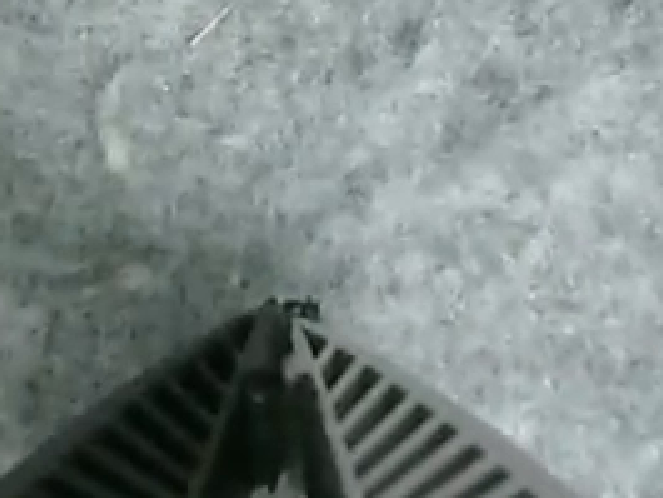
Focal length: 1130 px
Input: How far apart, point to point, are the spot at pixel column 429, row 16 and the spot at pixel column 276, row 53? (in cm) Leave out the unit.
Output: 1.9
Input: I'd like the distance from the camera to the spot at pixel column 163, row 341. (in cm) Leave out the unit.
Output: 13.7
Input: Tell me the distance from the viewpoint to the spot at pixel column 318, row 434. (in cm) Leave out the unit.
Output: 10.7
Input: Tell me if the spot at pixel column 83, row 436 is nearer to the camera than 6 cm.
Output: no
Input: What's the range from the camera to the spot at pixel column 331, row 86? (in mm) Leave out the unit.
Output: 131
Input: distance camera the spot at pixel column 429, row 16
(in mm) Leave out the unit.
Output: 128
